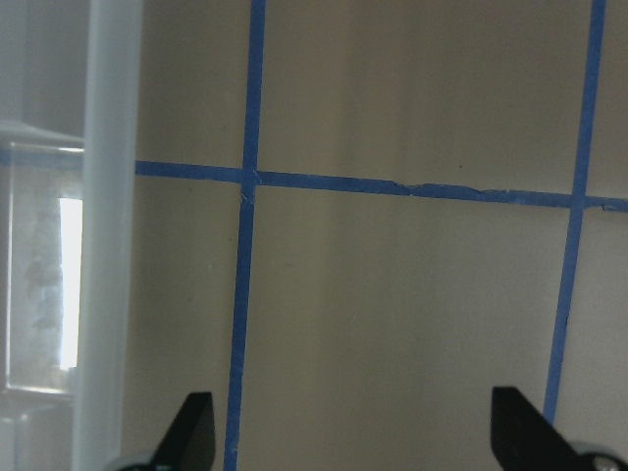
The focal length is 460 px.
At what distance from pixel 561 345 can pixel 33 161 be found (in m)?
0.403

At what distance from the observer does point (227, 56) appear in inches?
12.24

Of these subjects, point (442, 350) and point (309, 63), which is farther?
point (442, 350)

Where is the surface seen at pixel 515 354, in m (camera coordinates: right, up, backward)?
(0.149, -0.089, -0.342)

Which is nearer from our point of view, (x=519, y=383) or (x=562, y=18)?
(x=562, y=18)

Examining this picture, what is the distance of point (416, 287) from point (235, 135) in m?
0.169

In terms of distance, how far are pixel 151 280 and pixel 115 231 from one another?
0.043 meters

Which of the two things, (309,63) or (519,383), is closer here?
(309,63)

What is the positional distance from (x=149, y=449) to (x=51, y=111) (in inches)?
9.98

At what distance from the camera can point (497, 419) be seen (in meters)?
0.141

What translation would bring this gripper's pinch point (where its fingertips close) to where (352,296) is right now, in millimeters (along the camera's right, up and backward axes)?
(15, 13, -173)

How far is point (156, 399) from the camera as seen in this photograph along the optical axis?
0.337m

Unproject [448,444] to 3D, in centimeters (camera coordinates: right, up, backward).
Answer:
(10.1, -16.0, -34.8)

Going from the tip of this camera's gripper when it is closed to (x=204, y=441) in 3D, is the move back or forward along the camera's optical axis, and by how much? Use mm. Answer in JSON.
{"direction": "back", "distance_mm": 26}

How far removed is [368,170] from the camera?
323 mm

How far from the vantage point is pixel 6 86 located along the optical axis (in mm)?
308

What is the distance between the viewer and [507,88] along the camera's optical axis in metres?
0.320

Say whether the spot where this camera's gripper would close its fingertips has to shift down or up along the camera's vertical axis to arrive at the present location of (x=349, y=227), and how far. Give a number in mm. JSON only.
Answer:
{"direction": "up", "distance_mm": 64}

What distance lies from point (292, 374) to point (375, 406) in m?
0.067

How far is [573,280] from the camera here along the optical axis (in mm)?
337

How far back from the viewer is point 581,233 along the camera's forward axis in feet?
1.092

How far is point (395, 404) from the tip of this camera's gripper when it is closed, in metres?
0.201

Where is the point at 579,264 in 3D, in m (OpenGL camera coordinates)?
(0.194, -0.021, -0.336)

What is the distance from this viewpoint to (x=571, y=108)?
323 mm

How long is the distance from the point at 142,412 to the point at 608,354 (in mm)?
352
